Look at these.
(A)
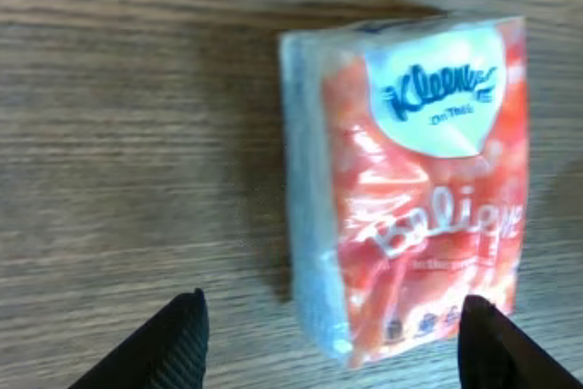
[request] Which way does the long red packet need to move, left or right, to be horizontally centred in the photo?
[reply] left
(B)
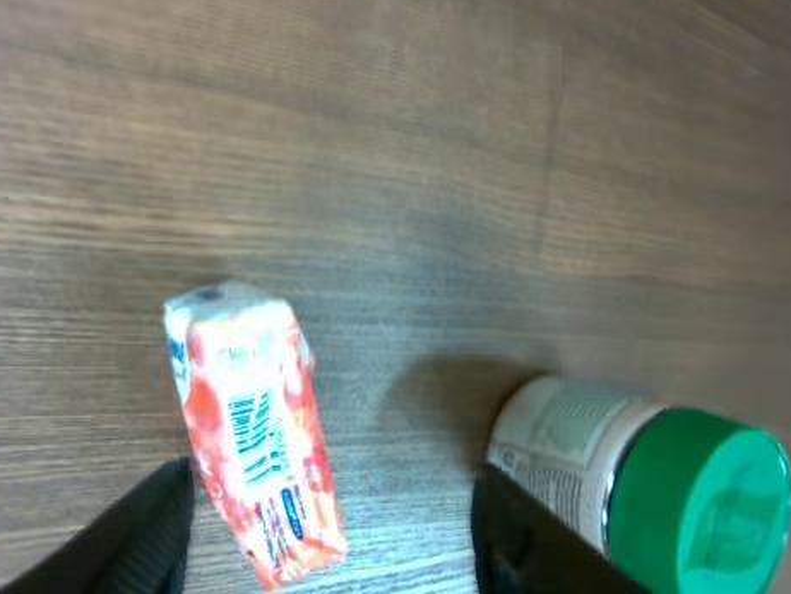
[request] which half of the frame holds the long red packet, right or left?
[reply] left
